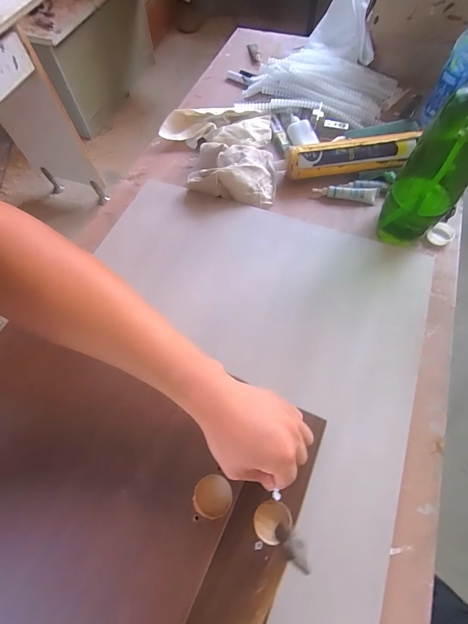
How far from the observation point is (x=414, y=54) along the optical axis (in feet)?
2.077

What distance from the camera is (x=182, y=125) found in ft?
2.121

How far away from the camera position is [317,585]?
311 millimetres

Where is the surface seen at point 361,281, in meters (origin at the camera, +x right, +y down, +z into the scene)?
(0.187, -0.045, 0.450)

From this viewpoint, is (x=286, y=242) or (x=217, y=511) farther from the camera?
(x=286, y=242)

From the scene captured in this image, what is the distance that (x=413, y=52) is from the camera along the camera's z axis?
63.1 cm

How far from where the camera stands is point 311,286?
444 mm

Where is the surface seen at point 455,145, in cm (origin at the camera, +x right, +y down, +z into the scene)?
(28.5, -21.5, 39.3)

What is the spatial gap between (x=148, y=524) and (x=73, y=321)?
0.213 metres

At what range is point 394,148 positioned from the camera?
529 millimetres

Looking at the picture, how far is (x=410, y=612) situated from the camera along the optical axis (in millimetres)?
300

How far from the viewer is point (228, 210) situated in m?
0.520

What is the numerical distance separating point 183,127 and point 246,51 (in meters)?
0.370

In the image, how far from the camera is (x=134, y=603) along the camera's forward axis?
27.3 cm

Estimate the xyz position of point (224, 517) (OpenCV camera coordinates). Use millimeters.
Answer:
(-10, 200, 297)

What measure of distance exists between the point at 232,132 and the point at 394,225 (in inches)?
13.66

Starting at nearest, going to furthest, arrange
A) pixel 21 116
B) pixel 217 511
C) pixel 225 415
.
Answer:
pixel 225 415, pixel 217 511, pixel 21 116

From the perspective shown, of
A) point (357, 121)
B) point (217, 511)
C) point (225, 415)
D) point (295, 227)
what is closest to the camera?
point (225, 415)

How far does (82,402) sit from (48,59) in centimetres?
180.8

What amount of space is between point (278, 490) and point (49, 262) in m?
0.299

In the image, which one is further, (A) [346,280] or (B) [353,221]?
(B) [353,221]

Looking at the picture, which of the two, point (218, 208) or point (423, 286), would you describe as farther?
point (218, 208)

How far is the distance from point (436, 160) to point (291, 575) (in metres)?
0.544
